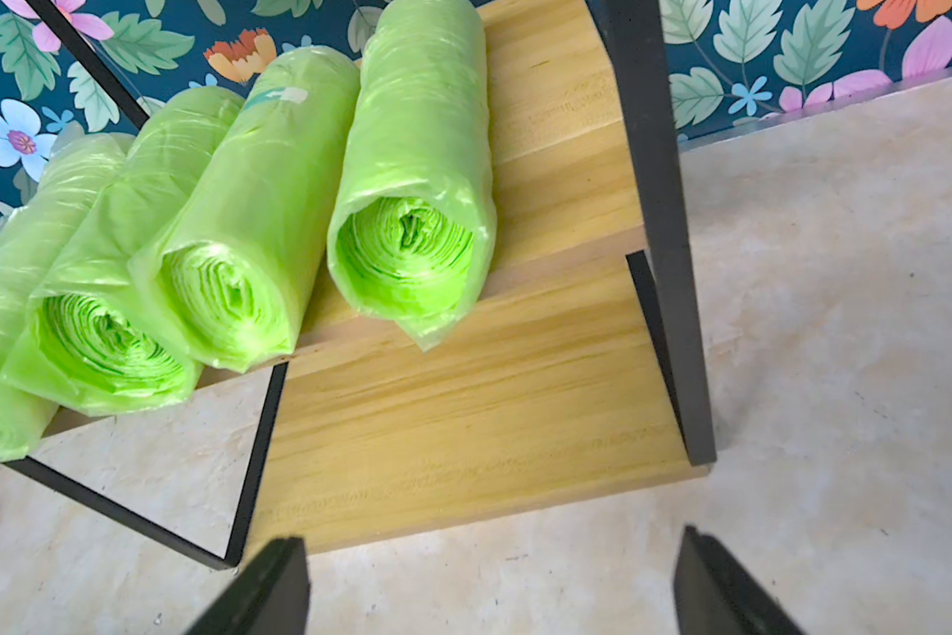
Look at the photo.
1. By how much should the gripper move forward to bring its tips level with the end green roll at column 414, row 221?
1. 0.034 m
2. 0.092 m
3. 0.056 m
2
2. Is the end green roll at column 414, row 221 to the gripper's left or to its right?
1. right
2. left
2
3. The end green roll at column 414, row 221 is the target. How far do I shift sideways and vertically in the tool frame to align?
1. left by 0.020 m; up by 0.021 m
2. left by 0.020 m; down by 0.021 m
1
